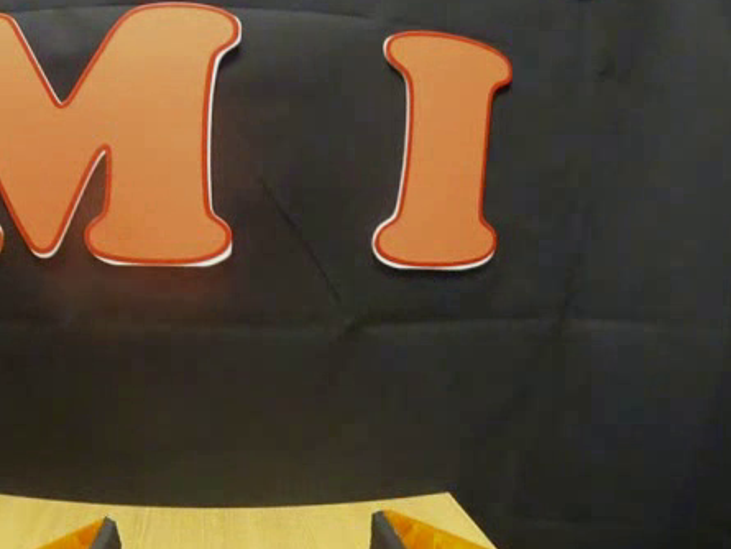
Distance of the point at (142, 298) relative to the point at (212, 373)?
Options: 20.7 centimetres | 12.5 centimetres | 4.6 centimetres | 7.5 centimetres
12.5 centimetres

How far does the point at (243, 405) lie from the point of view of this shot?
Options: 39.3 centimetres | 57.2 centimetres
57.2 centimetres

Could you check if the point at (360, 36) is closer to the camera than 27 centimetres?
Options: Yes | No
No

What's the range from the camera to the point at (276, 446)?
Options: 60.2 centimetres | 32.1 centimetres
60.2 centimetres

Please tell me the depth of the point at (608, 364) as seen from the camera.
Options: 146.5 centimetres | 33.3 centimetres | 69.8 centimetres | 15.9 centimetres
69.8 centimetres

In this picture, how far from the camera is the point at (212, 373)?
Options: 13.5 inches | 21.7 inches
21.7 inches

